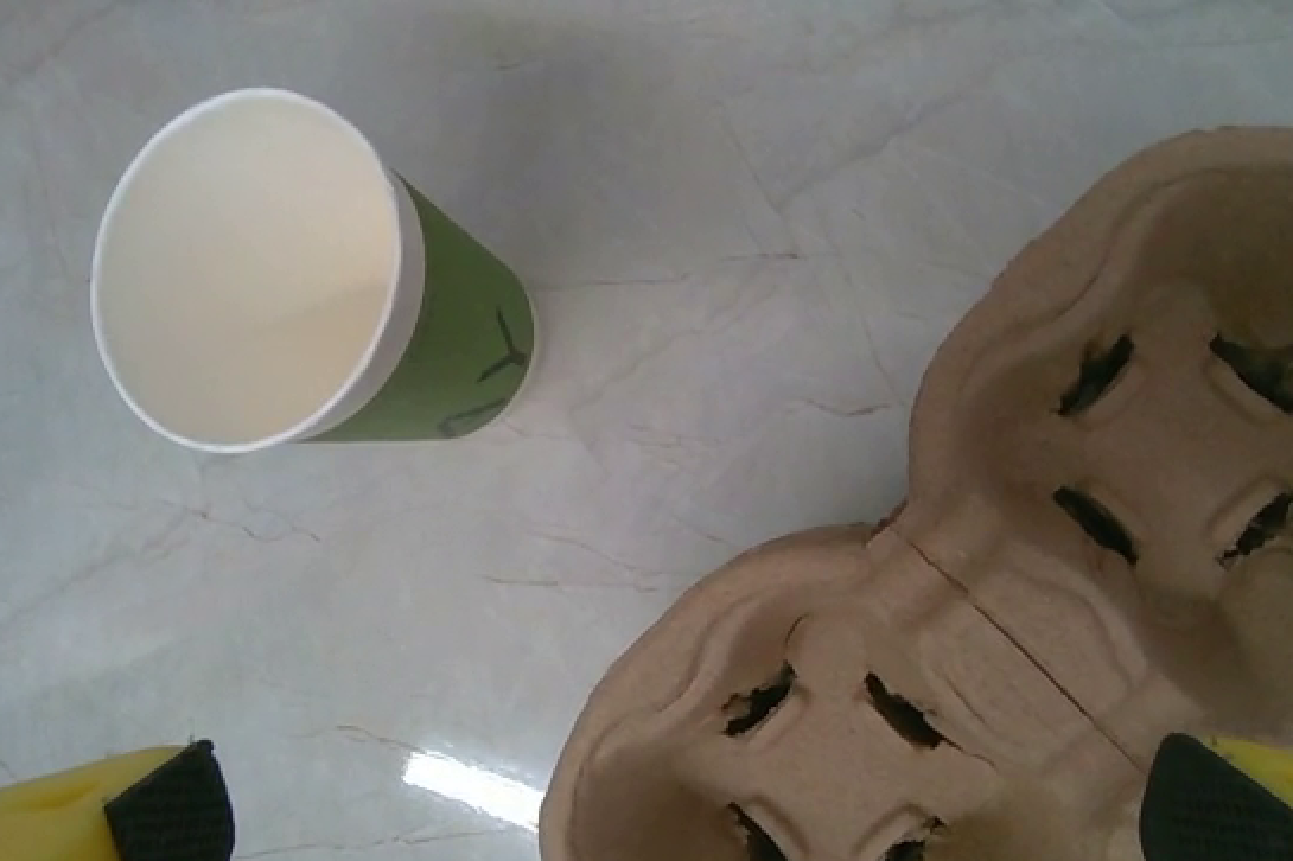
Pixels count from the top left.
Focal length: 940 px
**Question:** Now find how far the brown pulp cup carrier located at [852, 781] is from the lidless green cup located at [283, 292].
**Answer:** 8.0 inches

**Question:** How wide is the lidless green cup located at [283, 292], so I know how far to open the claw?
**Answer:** 4.0 inches

